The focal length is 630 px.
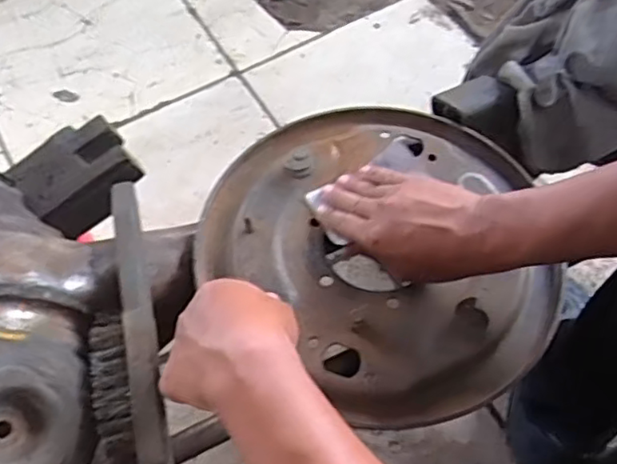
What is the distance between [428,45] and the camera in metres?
1.114

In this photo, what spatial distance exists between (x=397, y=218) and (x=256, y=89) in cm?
67.0

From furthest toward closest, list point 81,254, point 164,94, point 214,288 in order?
point 164,94 → point 81,254 → point 214,288

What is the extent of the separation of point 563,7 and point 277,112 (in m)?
0.533

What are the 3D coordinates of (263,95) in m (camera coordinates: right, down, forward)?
(-0.077, -0.231, 1.071)

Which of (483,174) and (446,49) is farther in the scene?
(446,49)

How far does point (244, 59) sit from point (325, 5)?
7.87 inches

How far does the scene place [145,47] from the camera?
112.6 centimetres

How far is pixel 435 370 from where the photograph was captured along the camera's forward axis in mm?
475

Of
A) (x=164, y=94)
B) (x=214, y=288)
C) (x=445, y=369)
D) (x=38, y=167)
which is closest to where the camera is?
(x=214, y=288)

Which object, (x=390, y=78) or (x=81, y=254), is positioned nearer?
(x=81, y=254)

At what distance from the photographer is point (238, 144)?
40.35 inches

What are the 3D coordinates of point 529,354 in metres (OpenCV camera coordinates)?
(0.172, 0.095, 0.490)

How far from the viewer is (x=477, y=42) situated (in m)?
1.107

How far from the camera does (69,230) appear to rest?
0.738 meters

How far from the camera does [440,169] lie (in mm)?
567

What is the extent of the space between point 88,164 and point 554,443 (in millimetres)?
623

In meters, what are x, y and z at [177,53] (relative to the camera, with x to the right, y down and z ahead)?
(-0.234, -0.318, 1.121)

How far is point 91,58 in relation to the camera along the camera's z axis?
3.644 feet

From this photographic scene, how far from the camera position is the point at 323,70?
1093 millimetres

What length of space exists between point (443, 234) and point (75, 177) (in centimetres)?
47.1

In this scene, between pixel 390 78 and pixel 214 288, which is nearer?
pixel 214 288

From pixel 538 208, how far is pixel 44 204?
0.555 meters
